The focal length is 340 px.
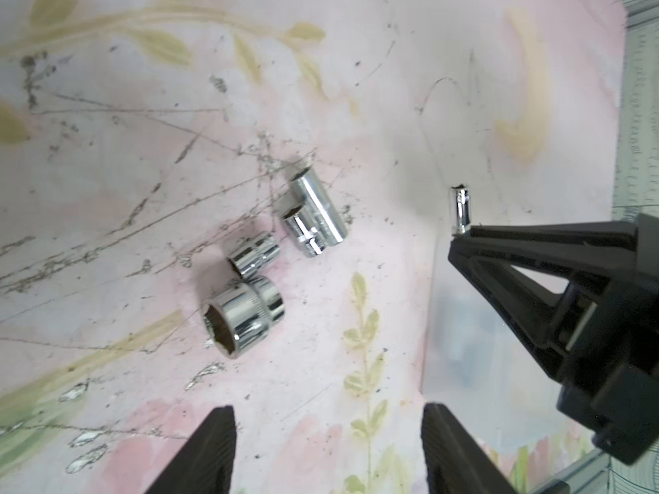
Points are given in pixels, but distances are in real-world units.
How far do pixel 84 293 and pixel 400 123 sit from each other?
22.9cm

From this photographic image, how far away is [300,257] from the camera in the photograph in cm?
21.6

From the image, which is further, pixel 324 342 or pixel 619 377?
pixel 324 342

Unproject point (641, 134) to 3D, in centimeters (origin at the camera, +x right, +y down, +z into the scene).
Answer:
(57.9, -19.5, 61.8)

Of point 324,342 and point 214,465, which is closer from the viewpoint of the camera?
point 214,465

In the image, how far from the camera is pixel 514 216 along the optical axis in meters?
0.379

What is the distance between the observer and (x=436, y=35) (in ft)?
0.934

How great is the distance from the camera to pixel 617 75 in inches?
22.43

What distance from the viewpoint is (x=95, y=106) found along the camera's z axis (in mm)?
148

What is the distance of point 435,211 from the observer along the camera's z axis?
0.293 m

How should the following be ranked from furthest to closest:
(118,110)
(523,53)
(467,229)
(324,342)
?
1. (523,53)
2. (324,342)
3. (467,229)
4. (118,110)

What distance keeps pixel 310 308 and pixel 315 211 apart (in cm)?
6.1

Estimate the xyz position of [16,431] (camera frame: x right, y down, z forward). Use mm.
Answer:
(-129, 71, 140)

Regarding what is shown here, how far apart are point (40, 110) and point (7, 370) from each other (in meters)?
0.101

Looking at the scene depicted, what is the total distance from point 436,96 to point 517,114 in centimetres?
14.5

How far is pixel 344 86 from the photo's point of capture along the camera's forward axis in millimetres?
229

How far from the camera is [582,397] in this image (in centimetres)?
14.8

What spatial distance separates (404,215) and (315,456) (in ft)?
0.577

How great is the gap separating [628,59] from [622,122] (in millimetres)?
114

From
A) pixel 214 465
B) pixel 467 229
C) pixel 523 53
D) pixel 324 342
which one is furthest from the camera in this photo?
pixel 523 53

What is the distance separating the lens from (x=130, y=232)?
0.159 m

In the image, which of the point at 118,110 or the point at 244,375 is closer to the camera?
the point at 118,110

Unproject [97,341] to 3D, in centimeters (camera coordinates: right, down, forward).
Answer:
(-10.6, 4.0, 15.4)
